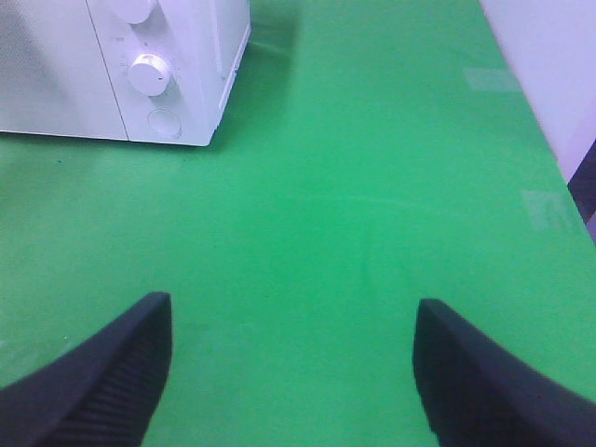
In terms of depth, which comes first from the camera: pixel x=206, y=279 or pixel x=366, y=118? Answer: Pixel x=206, y=279 sits closer.
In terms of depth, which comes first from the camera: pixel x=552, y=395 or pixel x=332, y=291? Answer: Pixel x=552, y=395 sits closer.
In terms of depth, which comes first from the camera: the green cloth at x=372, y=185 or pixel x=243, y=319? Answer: Pixel x=243, y=319 sits closer.
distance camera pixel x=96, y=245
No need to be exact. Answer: The camera is 45 cm from pixel x=96, y=245.
